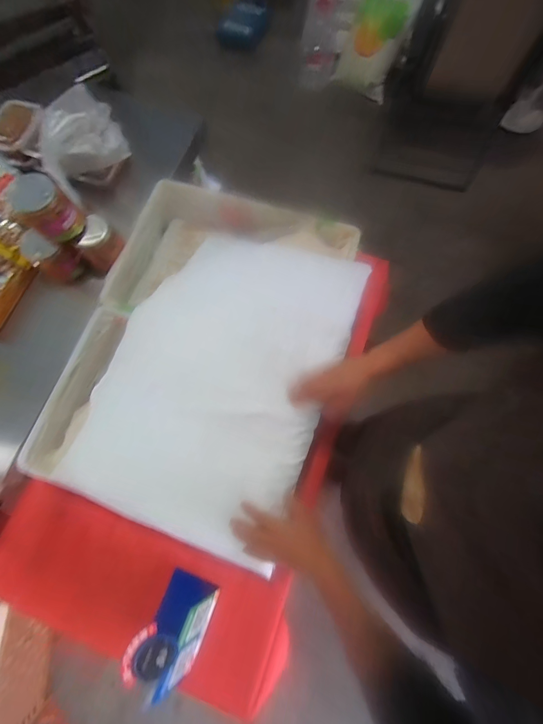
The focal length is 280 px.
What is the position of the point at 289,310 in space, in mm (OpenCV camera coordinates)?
(46, -133, 711)

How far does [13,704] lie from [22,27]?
252.5cm

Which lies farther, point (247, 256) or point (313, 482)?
point (247, 256)

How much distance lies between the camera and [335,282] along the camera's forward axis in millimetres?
700

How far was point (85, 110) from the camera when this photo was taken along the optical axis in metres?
0.685

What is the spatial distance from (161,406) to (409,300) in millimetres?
1453

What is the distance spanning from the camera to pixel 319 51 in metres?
1.958

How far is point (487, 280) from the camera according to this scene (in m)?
1.457

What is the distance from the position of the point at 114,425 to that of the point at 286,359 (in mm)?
434

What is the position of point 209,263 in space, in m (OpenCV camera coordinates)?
(-0.154, -0.245, 0.691)

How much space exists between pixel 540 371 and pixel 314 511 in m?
0.446

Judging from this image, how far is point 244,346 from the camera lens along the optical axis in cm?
72.1

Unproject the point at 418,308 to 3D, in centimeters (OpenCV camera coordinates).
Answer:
(83.3, -30.5, 157.6)

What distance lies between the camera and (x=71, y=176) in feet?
2.438

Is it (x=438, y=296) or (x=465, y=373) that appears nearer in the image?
(x=465, y=373)

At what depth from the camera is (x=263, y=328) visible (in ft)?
2.357

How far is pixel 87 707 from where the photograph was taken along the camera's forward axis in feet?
3.952

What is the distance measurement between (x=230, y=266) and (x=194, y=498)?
1.788ft

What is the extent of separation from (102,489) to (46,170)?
79.9 centimetres

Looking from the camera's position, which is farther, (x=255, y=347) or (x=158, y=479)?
(x=255, y=347)

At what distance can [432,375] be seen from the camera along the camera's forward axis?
51.2 cm

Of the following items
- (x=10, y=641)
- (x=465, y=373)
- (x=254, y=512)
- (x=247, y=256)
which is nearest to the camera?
(x=465, y=373)

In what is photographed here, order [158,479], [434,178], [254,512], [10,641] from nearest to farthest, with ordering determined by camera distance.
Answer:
1. [254,512]
2. [158,479]
3. [10,641]
4. [434,178]
